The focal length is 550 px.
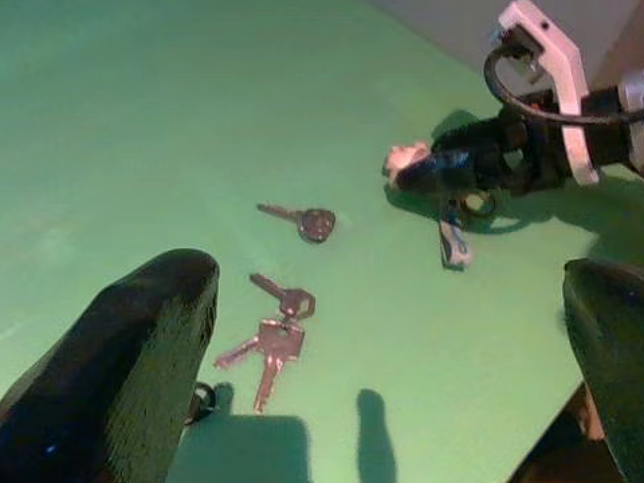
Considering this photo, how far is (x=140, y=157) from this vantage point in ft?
1.235

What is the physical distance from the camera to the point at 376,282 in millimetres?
339

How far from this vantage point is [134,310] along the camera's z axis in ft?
0.242

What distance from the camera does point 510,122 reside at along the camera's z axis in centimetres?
31.2

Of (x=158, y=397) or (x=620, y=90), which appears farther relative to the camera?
(x=620, y=90)

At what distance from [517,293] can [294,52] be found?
27.8 centimetres

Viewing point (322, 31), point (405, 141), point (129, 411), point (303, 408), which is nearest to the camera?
point (129, 411)

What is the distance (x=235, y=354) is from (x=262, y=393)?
2.6 centimetres

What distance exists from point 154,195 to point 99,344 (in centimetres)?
30.4

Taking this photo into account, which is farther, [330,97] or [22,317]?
[330,97]

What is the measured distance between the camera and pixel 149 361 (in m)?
0.072

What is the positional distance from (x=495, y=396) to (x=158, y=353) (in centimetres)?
26.9

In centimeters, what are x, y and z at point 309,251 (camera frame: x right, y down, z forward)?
(-0.7, 0.7, 34.6)

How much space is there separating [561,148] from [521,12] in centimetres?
8.0

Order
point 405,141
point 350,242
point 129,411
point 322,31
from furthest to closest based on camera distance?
point 322,31 → point 405,141 → point 350,242 → point 129,411

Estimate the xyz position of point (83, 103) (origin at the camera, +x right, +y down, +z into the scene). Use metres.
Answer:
(-0.174, -0.100, 0.401)

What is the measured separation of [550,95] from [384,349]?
180 millimetres

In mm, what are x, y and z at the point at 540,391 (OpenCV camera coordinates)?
(126, 87, 308)

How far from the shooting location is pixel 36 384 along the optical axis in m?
0.063

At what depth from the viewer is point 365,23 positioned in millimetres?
515

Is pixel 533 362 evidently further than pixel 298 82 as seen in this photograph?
No

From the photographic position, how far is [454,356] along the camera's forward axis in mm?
316

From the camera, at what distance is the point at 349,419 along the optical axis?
28.6cm
